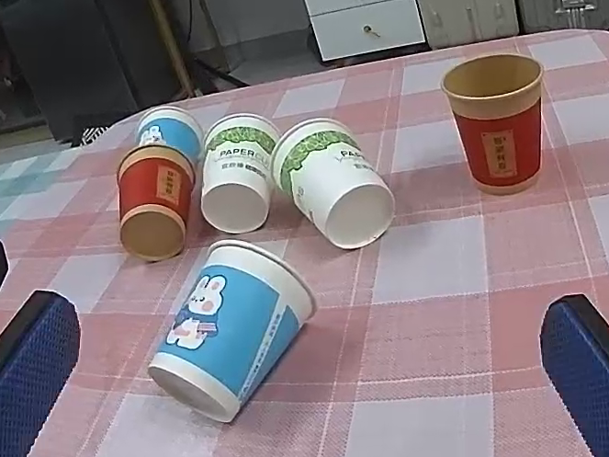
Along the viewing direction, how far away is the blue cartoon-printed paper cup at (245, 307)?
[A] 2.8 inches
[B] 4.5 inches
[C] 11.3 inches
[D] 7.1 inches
[C]
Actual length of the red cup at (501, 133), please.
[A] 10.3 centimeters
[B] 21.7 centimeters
[A]
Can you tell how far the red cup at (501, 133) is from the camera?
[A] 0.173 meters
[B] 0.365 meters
[B]
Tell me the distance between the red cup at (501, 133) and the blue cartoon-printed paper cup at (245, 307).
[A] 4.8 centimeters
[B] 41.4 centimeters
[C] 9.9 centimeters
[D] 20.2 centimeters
[D]
